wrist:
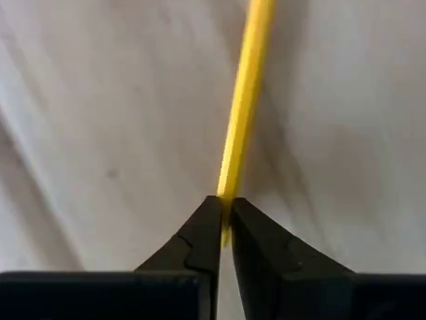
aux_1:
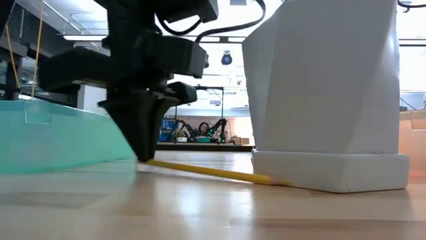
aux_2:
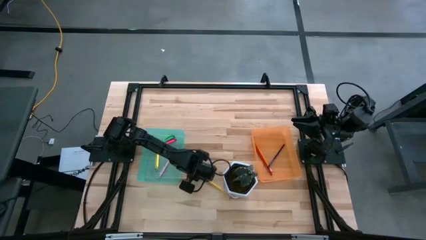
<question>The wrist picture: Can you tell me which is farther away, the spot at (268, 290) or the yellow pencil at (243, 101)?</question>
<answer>The yellow pencil at (243, 101).</answer>
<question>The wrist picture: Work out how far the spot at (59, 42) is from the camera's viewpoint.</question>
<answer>10.7 centimeters.</answer>
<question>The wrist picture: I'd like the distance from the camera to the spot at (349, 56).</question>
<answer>10.4 centimeters.</answer>
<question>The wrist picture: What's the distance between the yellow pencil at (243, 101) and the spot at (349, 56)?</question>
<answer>3.9 centimeters.</answer>
